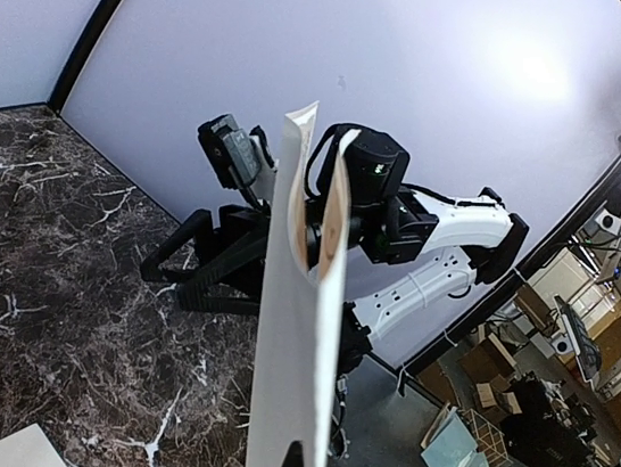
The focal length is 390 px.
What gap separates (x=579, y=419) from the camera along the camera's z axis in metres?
2.80

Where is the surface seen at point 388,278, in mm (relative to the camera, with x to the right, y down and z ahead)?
(150, 86, 739)

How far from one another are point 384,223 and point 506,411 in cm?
339.9

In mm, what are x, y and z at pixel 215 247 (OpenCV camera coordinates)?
(-83, 12, 334)

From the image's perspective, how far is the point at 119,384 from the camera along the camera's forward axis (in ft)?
1.27

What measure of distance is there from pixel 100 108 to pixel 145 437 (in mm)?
692

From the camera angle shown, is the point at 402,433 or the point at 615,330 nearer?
the point at 402,433

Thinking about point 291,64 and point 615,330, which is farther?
point 615,330

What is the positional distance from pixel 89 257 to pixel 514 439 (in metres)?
3.56

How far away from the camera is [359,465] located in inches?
21.16

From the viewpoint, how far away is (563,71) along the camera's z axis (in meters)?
0.58

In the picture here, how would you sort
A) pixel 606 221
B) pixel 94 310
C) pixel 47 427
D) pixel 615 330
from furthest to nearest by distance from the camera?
pixel 615 330, pixel 606 221, pixel 94 310, pixel 47 427

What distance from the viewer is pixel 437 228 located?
41.2 cm

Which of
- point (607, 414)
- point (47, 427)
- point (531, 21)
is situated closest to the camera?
point (47, 427)

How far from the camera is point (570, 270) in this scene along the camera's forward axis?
13.543 feet

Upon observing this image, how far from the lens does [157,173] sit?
0.77 metres

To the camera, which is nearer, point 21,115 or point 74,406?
point 74,406

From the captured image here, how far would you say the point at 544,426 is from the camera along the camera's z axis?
2.66 metres

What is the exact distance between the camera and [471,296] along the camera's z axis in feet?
2.49

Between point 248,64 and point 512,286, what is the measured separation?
2.215ft

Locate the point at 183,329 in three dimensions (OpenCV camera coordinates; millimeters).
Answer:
(-181, 137, 527)

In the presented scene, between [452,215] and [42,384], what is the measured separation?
19.29 inches

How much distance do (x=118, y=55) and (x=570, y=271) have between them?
507.5 cm
